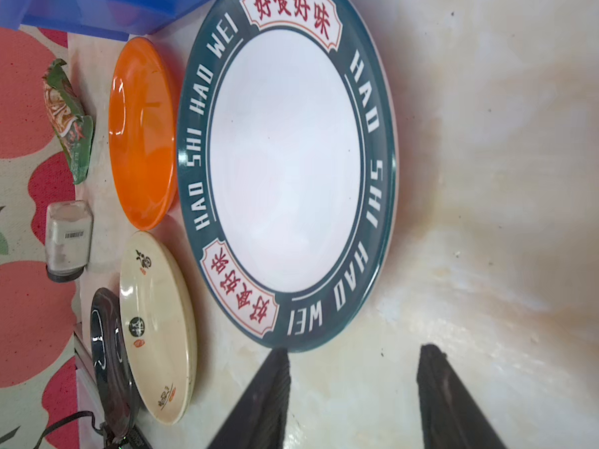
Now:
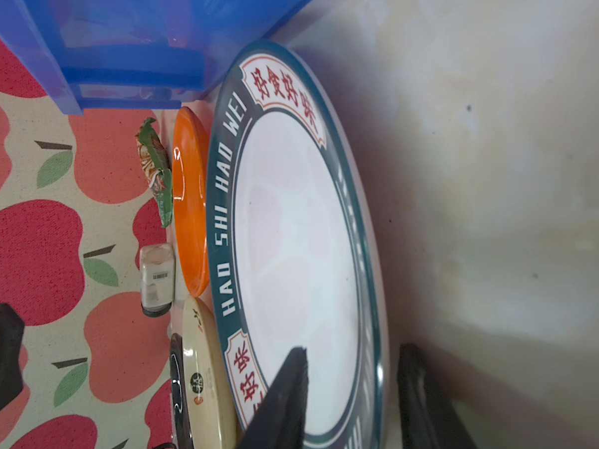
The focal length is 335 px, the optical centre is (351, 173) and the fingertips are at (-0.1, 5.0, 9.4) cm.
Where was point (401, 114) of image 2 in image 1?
[399, 23]
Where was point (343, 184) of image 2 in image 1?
[364, 79]
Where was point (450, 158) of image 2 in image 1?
[437, 50]
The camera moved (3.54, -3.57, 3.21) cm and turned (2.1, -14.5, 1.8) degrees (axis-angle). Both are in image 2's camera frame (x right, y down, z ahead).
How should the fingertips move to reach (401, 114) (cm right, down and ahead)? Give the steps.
Match in image 1: (399, 23)
Lens distortion: small, but non-square pixels can throw off triangulation
Depth by eye: about 9.1 cm
Right of the camera = (x - centre x) * depth / focal length = (401 - 351) * 9.1 / 335 = 1.4 cm
Down from the camera = (y - centre y) * depth / focal length = (114 - 173) * 9.1 / 335 = -1.6 cm
From the fingertips = (right, down, depth) - fingertips = (1.4, -1.6, 9.1) - (-0.1, 5.0, 9.4) = (1.5, -6.6, -0.3) cm
Is that point where the fingertips would close? no
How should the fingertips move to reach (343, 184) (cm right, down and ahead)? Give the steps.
Match in image 1: (364, 79)
Lens distortion: small, but non-square pixels can throw off triangulation
Depth by eye: about 8.2 cm
Right of the camera = (x - centre x) * depth / focal length = (343 - 351) * 8.2 / 335 = -0.2 cm
Down from the camera = (y - centre y) * depth / focal length = (184 - 173) * 8.2 / 335 = 0.3 cm
From the fingertips = (right, down, depth) - fingertips = (-0.2, 0.3, 8.2) - (-0.1, 5.0, 9.4) = (-0.1, -4.7, -1.2) cm
Is that point where the fingertips would close? no
